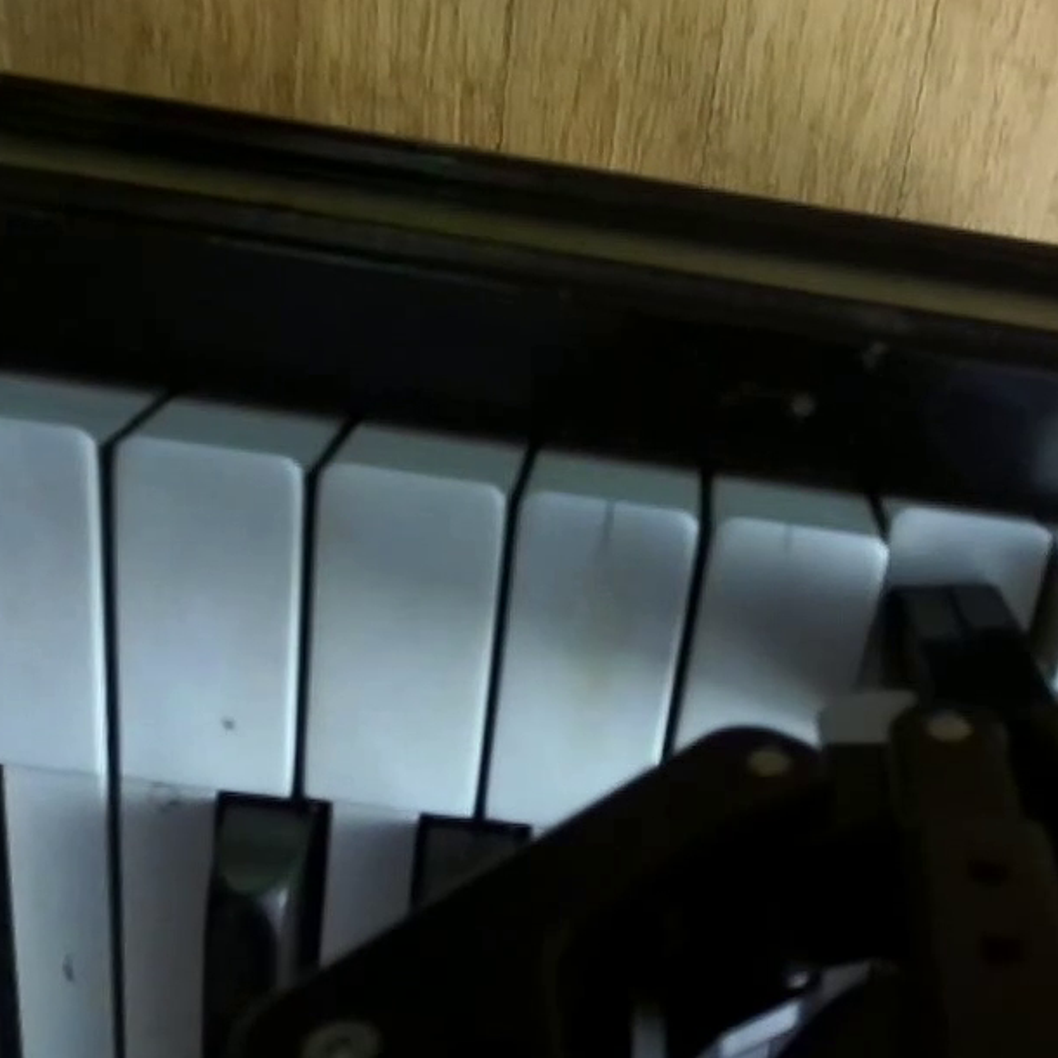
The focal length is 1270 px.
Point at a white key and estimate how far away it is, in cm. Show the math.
Position in the image: (607, 512)
Edge pixels: (505, 633), (677, 657)
Size in the image = √((677 - 505)² + (657 - 633)²) = 174 px
Real size ≈ 2.2 cm
Depth = focal length · real size / size in the image = 1270 · 2.2 / 174 = 16.1 cm
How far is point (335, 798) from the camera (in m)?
0.170
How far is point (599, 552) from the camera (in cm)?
15.7
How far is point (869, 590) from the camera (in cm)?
15.9
